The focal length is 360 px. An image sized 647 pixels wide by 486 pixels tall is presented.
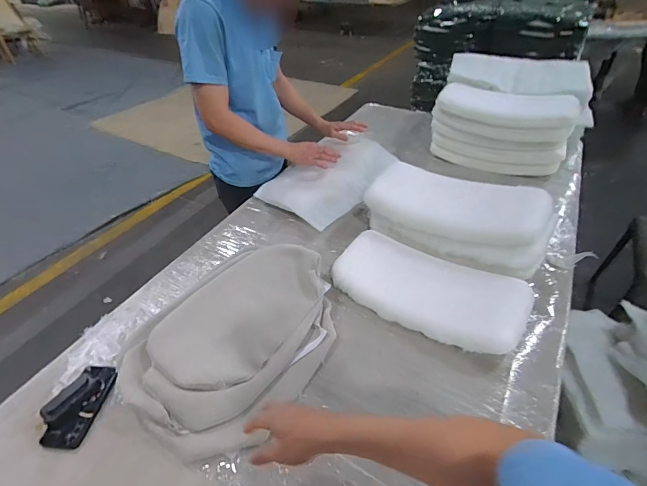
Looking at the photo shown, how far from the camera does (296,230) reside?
43.92 inches

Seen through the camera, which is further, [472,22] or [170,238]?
[170,238]

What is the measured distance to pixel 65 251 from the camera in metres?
2.344

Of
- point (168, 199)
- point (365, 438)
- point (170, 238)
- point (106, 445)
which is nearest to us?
point (365, 438)

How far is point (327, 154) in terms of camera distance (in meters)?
1.231

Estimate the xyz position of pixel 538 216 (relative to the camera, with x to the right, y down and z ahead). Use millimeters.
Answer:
(525, -64, 887)

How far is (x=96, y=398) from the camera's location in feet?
2.496

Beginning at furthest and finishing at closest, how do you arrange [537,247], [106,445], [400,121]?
[400,121] > [537,247] > [106,445]

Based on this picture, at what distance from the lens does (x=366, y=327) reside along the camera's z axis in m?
0.865

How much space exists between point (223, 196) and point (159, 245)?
1211 millimetres

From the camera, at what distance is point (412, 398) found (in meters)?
0.750

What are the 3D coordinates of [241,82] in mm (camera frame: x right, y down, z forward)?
(-249, -486, 1102)

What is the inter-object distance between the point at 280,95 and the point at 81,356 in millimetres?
1058

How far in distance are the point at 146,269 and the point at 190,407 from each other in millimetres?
1626

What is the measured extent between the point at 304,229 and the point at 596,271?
1.552m

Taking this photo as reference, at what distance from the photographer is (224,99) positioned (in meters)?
1.063

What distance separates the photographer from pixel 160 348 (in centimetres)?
77.5

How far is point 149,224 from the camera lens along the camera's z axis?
8.208 ft

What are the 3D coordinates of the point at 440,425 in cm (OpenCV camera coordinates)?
(12.9, 20.2, 40.2)

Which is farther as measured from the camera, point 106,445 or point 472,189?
point 472,189

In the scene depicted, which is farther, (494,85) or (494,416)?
(494,85)

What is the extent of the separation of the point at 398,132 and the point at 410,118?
5.79 inches

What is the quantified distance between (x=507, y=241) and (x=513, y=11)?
1593 millimetres
